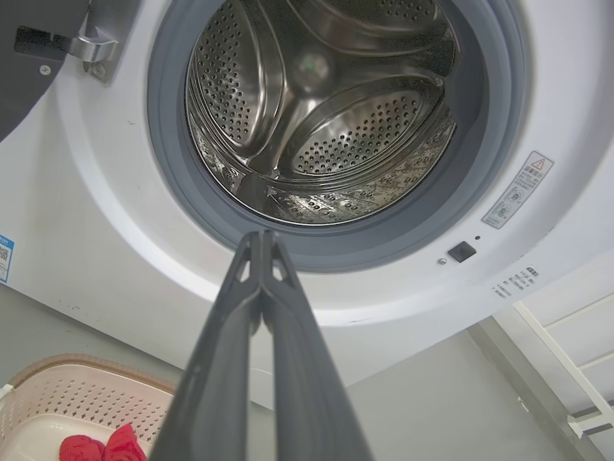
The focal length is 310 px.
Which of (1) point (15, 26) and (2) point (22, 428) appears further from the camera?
(2) point (22, 428)

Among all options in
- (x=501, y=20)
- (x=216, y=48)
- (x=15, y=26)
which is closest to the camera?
(x=15, y=26)

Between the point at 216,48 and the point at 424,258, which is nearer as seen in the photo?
the point at 424,258

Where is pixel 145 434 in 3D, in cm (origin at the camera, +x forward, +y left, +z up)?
(43.3, 23.3, -29.7)

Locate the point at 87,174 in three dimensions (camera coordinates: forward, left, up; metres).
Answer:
(0.310, 0.235, 0.060)

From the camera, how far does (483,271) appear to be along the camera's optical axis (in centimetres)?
38.2

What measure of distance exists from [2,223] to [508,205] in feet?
1.93

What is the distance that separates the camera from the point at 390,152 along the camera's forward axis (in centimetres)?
71.7

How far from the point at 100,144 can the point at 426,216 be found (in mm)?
356

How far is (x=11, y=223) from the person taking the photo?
346 mm

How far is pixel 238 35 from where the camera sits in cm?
58.4

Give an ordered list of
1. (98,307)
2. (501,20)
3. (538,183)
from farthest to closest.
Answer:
(98,307)
(538,183)
(501,20)

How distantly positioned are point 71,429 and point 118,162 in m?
0.38

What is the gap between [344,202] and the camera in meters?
0.70

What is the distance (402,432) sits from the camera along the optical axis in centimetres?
86.8

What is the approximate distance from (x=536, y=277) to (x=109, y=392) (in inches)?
20.68

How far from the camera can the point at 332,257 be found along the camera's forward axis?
389 mm

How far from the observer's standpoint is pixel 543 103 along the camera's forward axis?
0.925ft

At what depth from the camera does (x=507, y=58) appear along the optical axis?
0.26 m

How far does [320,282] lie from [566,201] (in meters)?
0.27

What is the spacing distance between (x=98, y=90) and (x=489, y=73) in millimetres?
345

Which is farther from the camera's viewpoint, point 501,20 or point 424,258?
point 424,258

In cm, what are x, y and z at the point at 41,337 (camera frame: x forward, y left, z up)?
(43.7, 40.7, -16.7)
